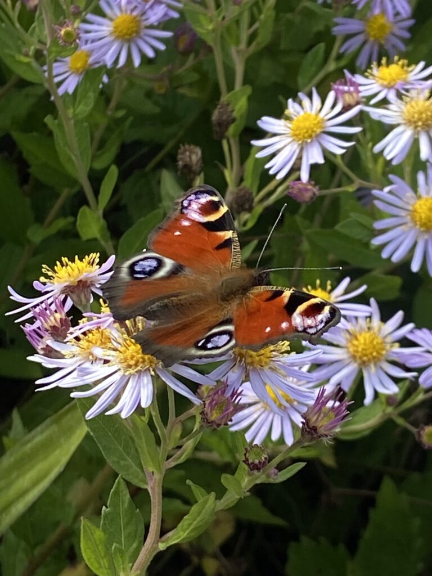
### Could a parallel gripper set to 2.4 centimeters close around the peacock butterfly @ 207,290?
No

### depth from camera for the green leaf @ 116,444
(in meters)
About 0.264 meters

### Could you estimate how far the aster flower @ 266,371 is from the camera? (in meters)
About 0.275 meters

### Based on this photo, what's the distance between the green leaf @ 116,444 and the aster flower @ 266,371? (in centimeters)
About 4.2 centimeters

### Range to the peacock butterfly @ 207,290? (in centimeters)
About 27.6 centimeters

